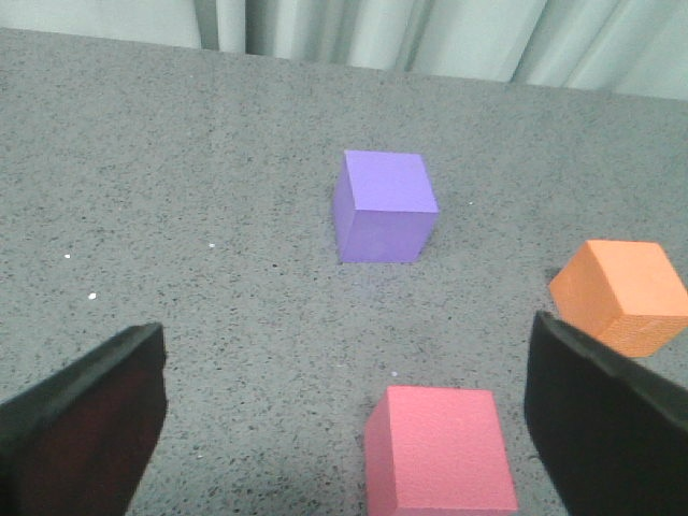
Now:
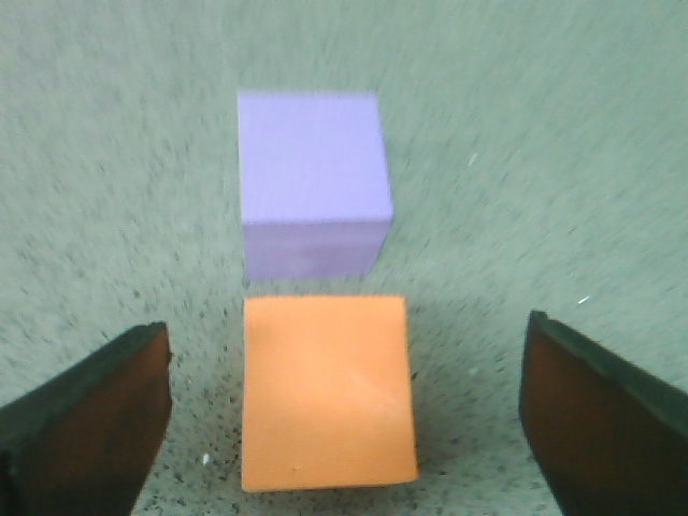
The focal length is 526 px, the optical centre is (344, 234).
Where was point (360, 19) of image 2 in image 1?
[393, 123]
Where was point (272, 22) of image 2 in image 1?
[338, 122]
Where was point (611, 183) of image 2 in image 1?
[559, 220]
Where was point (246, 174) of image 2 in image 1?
[354, 186]
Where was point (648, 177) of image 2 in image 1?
[582, 218]
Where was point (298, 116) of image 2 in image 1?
[378, 160]
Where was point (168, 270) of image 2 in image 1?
[292, 254]
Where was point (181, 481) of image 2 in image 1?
[316, 363]
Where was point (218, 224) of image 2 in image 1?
[319, 231]
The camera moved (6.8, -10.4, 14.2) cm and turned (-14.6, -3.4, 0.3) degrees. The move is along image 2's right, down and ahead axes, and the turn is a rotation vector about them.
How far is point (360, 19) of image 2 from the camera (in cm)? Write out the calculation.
Match in image 1: (393, 123)
Lens distortion: small
Without the rotation = (393, 123) rotated by (14.6, 3.4, -0.3) degrees = (430, -30)
Disparity in x = 430 - 360 = 70 px
Pixels from centre = 430 - 344 = 86 px
Depth = (focal length * move right - pixels from centre * move ahead) / disparity = (526 * 6.8 - 86 * 14.2) / 70 = (3576.8 - 1221.2) / 70 = 2355.6 / 70 = 33.7 cm
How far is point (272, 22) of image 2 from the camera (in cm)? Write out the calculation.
Match in image 1: (338, 122)
Lens distortion: small
Without the rotation = (338, 122) rotated by (14.6, 3.4, -0.3) degrees = (369, -30)
Disparity in x = 369 - 272 = 97 px
Pixels from centre = 369 - 344 = 25 px
Depth = (focal length * move right - pixels from centre * move ahead) / disparity = (526 * 6.8 - 25 * 14.2) / 97 = (3576.8 - 355) / 97 = 3221.8 / 97 = 33.2 cm
